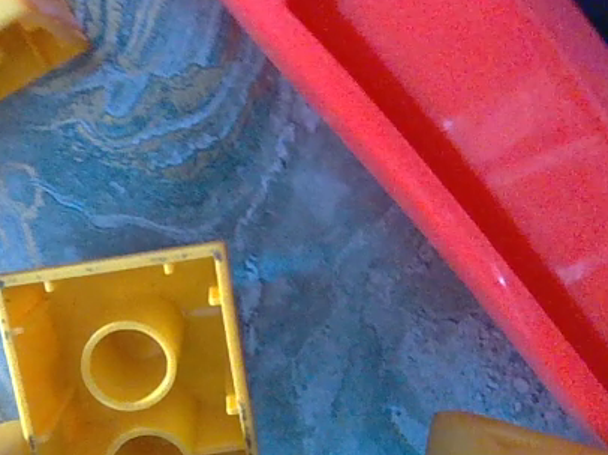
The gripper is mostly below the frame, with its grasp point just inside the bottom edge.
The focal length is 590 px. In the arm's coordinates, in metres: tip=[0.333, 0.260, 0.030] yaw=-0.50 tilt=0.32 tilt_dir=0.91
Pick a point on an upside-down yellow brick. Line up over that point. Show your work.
Upside-down yellow brick: at (137, 440)
Spot straight below the gripper: (242, 444)
Error right in the picture ~ -0.016 m
Error up in the picture ~ 0.005 m
Picture right, in the arm's axes = (cos(yaw), sin(yaw)) = (cos(-0.50), sin(-0.50)) = (0.878, -0.479)
Picture up, in the arm's axes = (-sin(yaw), cos(yaw)) = (0.479, 0.878)
Move = error right * picture right + error up * picture up = -0.016 * (0.878, -0.479) + 0.005 * (0.479, 0.878) = (-0.012, 0.012) m
Target = tip + move = (0.333, 0.260) + (-0.012, 0.012) = (0.321, 0.272) m
Length of the move = sqrt((-0.012)**2 + 0.012**2) = 0.017 m
Already lined up (within 0.02 m)? 0.017 < 0.02, so yes
